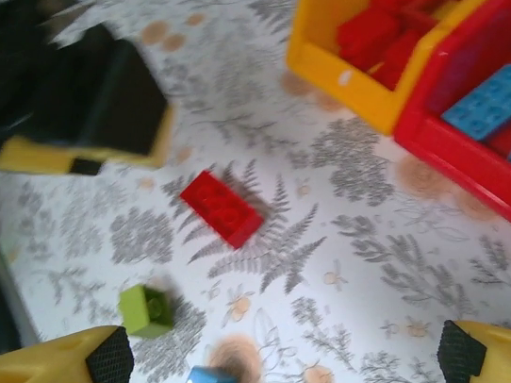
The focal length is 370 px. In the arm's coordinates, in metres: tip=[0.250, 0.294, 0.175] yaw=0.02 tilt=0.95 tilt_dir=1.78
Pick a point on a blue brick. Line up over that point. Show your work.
Blue brick: pixel (502, 96)
Spot straight below the gripper: (353, 372)
Gap right in the picture: about 0.126 m
Gap up in the picture: about 0.168 m
Picture right, in the arm's axes = (cos(yaw), sin(yaw)) = (cos(0.02), sin(0.02)) = (1.000, 0.020)
Picture up, in the arm's axes = (-sin(yaw), cos(yaw)) = (-0.020, 1.000)
Move = gap right * picture right + gap up * picture up = 0.126 * (1.000, 0.020) + 0.168 * (-0.020, 1.000) = (0.123, 0.171) m
Goal = tip + move = (0.250, 0.294) + (0.123, 0.171) = (0.373, 0.465) m
Distance to move = sqrt(0.123^2 + 0.171^2) = 0.211 m
Lined up before moving (within 0.02 m)? 0.211 >= 0.02, so no
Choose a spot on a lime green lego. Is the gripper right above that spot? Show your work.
Lime green lego: pixel (144, 309)
Spot straight below the gripper: (353, 372)
Gap right in the picture: about -0.135 m
Gap up in the picture: about 0.043 m
Picture right, in the arm's axes = (cos(yaw), sin(yaw)) = (cos(0.02), sin(0.02)) = (1.000, 0.020)
Picture up, in the arm's axes = (-sin(yaw), cos(yaw)) = (-0.020, 1.000)
Move = gap right * picture right + gap up * picture up = -0.135 * (1.000, 0.020) + 0.043 * (-0.020, 1.000) = (-0.136, 0.040) m
Goal = tip + move = (0.250, 0.294) + (-0.136, 0.040) = (0.114, 0.334) m
Distance to move = sqrt((-0.136)^2 + 0.040^2) = 0.142 m
Lined up (within 0.02 m)? 0.142 >= 0.02, so no
